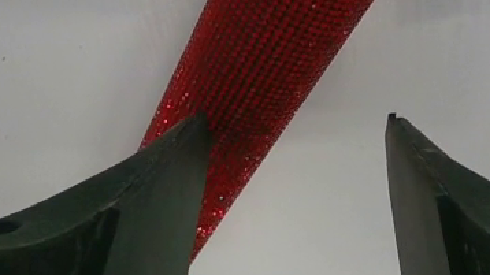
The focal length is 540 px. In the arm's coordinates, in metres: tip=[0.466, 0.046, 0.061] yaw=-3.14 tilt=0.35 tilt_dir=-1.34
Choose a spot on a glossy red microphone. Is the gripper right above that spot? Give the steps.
Glossy red microphone: pixel (277, 29)
Where the gripper would land: (300, 112)
Offset right in the picture ≈ -0.004 m
Offset up in the picture ≈ 0.031 m
Picture right, in the arm's axes = (cos(yaw), sin(yaw)) = (cos(-3.14), sin(-3.14)) = (-1.000, -0.002)
Picture up, in the arm's axes = (-sin(yaw), cos(yaw)) = (0.002, -1.000)
Move = offset right × picture right + offset up × picture up = -0.004 × (-1.000, -0.002) + 0.031 × (0.002, -1.000) = (0.004, -0.031) m
Target = tip + move = (0.466, 0.046) + (0.004, -0.031) = (0.470, 0.015) m
Distance to move = √(0.004² + (-0.031)²) = 0.031 m
Lined up (within 0.02 m)? 0.031 ≥ 0.02, so no
